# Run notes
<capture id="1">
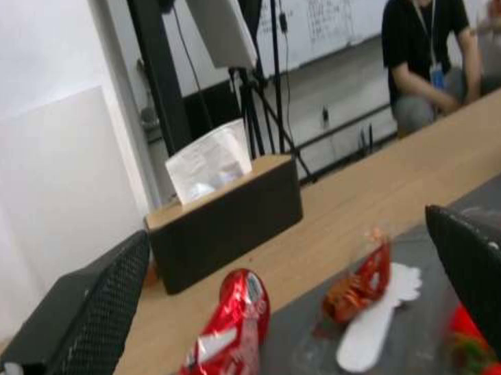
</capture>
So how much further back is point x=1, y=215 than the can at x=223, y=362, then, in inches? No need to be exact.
About 10 in further away.
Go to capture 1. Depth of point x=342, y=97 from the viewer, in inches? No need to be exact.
It's about 113 in away.
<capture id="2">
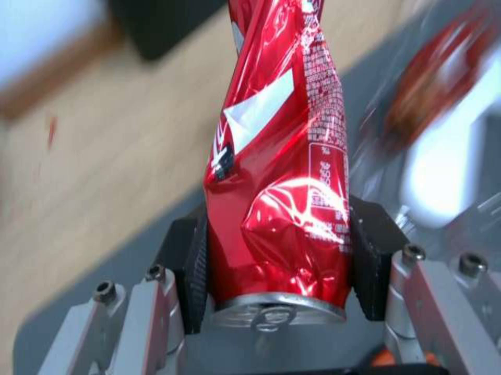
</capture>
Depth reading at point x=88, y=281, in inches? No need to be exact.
It's roughly 8 in from the lens.
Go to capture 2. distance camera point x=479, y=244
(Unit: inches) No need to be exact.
I'd say 6 in.
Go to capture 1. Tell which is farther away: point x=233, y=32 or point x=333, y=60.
Point x=333, y=60.
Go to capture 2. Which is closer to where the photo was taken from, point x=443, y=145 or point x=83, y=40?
Point x=443, y=145, it seems.
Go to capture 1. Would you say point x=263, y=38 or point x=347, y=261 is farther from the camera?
Point x=263, y=38 is more distant.
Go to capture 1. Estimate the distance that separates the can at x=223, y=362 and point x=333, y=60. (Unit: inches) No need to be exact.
About 109 in, straight-line.
